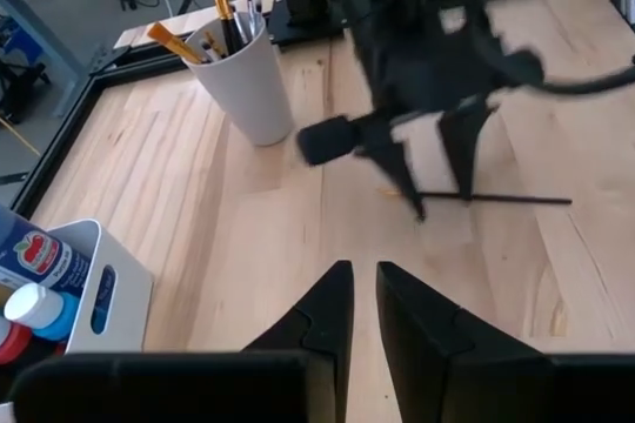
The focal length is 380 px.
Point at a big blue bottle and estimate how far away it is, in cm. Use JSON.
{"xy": [5, 248], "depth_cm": 27.0}
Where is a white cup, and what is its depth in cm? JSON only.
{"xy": [240, 80], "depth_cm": 36.6}
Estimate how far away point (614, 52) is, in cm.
38.9
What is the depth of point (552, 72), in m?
0.394
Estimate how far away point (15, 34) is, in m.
2.576
